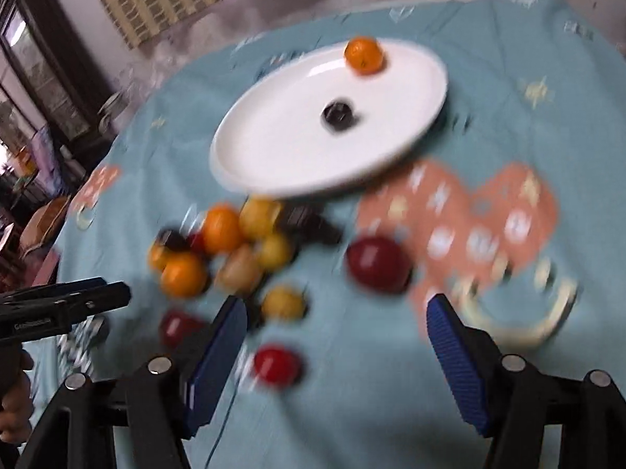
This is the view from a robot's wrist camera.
Is the width of the small dark purple-red fruit near <379, 264> shorter than 20 mm? Answer: no
As the camera sees it, how much left or right, up or down, and forward or back does the white plate near <274, 145> need to travel to get to the small dark purple-red fruit near <379, 264>? [mm] Roughly is fine. Answer: 95 mm to the right, 107 mm down and 154 mm back
